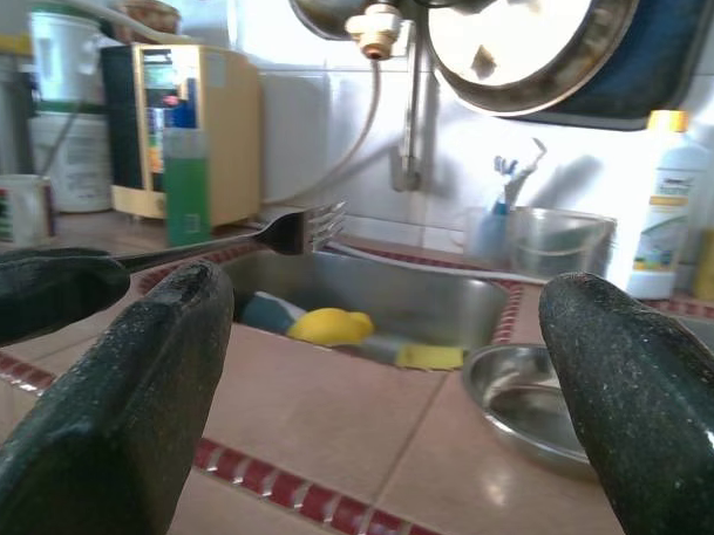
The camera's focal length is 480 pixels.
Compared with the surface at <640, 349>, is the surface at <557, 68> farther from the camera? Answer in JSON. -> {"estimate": true}
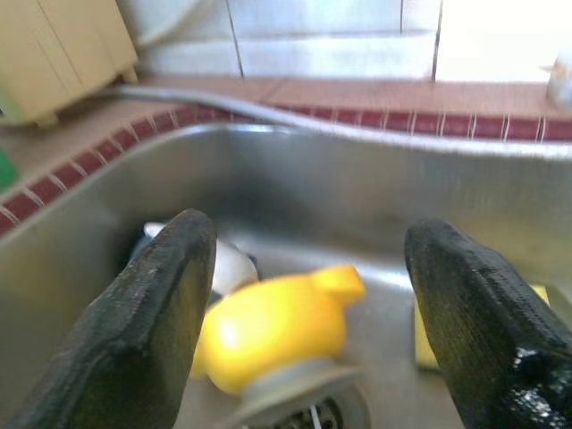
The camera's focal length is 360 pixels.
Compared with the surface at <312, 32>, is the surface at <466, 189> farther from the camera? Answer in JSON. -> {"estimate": false}
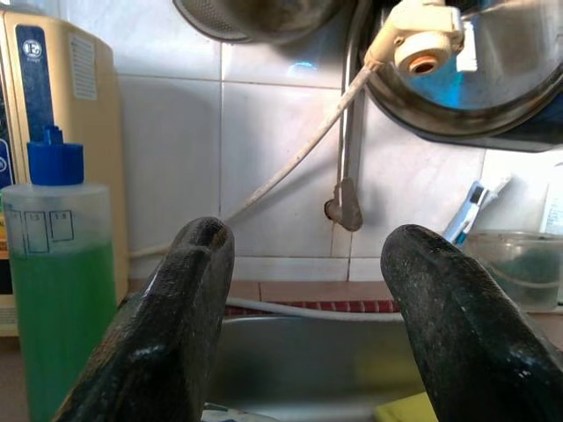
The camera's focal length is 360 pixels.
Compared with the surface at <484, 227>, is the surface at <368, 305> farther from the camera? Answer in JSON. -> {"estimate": false}
